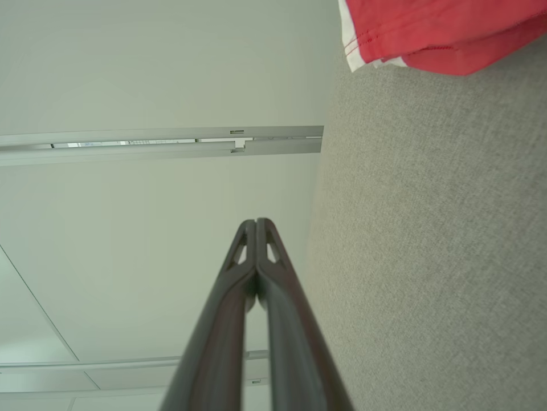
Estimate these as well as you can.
Q1. Which has the larger depth value, pixel x=484, y=34 or pixel x=342, y=239?
A1. pixel x=342, y=239

Q2. Next: pixel x=111, y=24 or pixel x=384, y=373, which is closer to the camera?
A2. pixel x=384, y=373

Q3. What distance separates pixel x=255, y=88 from the camera in mm? Just the number.
A3. 665

Q4. Next, the distance between pixel x=342, y=239 and pixel x=151, y=390. (in mm) Just the number.
A4. 1372

Q5. Distance of pixel x=151, y=390 from the lens in mm? Just the number.
A5. 1233

Q6. How far do you reckon pixel x=484, y=34 is from pixel x=255, y=88 in mm? Just the number.
A6. 616

Q7. From where this photo was taken, how far away is pixel x=108, y=366 in mm? Just the number.
A7. 1143

